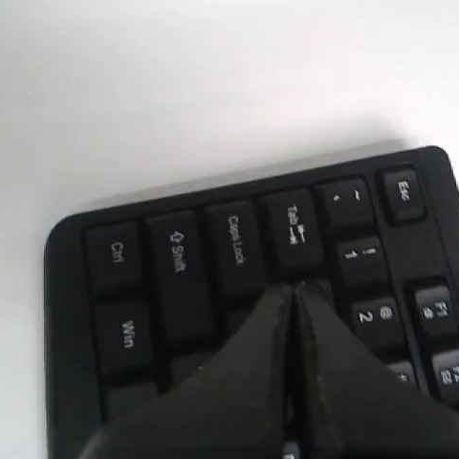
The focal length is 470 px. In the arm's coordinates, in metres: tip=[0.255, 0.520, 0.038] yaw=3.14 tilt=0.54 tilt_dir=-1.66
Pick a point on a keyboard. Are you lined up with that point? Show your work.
Keyboard: pixel (155, 281)
Going straight down, the gripper lands at: (282, 329)
Gap right in the picture ≈ -0.041 m
Gap up in the picture ≈ 0.016 m
Picture right, in the arm's axes = (cos(yaw), sin(yaw)) = (cos(3.14), sin(3.14)) = (-1.000, 0.002)
Picture up, in the arm's axes = (-sin(yaw), cos(yaw)) = (-0.002, -1.000)
Move = gap right × picture right + gap up × picture up = -0.041 × (-1.000, 0.002) + 0.016 × (-0.002, -1.000) = (0.041, -0.016) m
New position = tip + move = (0.255, 0.520) + (0.041, -0.016) = (0.296, 0.504) m
Length of the move = √(0.041² + (-0.016)²) = 0.044 m
Lined up (within 0.02 m)? 0.044 ≥ 0.02, so no
